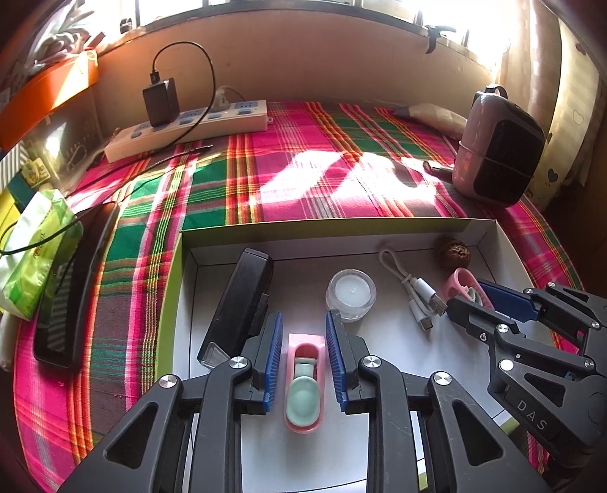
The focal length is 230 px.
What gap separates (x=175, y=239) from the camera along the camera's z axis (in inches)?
6.30

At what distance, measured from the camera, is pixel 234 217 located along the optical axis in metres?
0.176

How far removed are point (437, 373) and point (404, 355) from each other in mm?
58

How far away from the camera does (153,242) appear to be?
0.159 meters

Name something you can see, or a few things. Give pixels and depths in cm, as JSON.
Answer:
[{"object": "pink-green plaid cloth", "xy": [288, 175], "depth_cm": 21.2}]

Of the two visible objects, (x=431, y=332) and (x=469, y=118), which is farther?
(x=469, y=118)

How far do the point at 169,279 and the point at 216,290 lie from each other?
0.126 feet

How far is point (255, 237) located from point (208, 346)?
67 mm

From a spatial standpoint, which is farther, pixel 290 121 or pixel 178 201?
pixel 290 121

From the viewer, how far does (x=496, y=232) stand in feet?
0.489

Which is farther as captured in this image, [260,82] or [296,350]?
[260,82]

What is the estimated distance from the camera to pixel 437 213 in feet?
0.650

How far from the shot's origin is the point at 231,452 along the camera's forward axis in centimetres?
4.2

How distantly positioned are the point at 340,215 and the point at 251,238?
0.265ft

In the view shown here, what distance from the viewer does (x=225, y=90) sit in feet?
0.937

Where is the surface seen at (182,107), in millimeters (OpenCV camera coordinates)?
(-234, -290, 338)

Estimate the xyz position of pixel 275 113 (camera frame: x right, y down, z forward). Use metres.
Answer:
(-0.044, -0.234, 0.325)

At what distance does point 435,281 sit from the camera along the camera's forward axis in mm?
150
